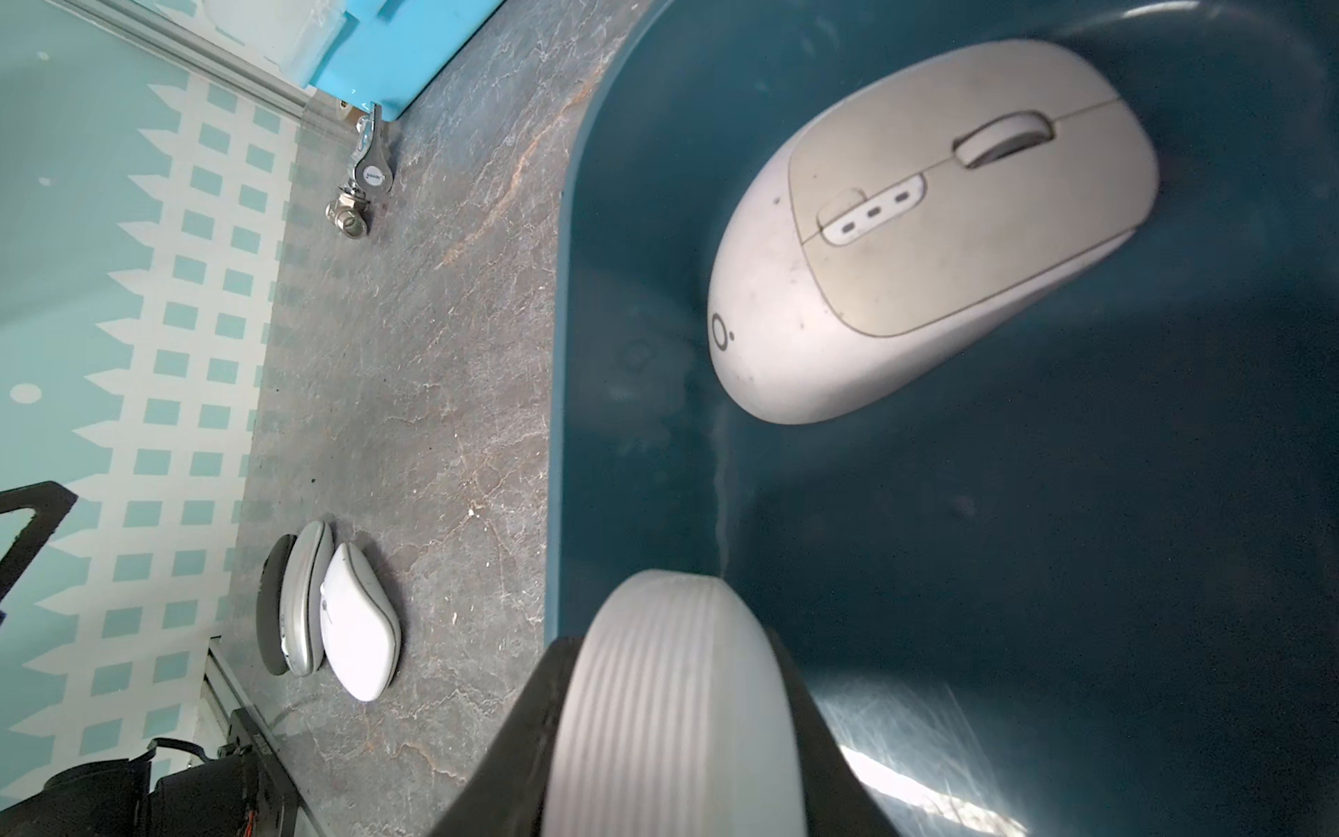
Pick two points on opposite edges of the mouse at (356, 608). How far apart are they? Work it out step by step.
Actual size ≈ 10.1 cm
Endpoints: (344, 542), (374, 699)
Apparent size = √((374 − 344)² + (699 − 542)²) = 160 px
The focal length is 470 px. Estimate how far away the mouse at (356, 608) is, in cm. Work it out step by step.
Distance = focal length × actual size ÷ apparent size = 470 × 10.1 ÷ 160 = 29.7 cm
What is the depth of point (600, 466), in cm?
12.6
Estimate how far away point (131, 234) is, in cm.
59.0
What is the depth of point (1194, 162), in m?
0.098
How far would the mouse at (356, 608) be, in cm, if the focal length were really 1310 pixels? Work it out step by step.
Distance = focal length × actual size ÷ apparent size = 1310 × 10.1 ÷ 160 = 82.7 cm
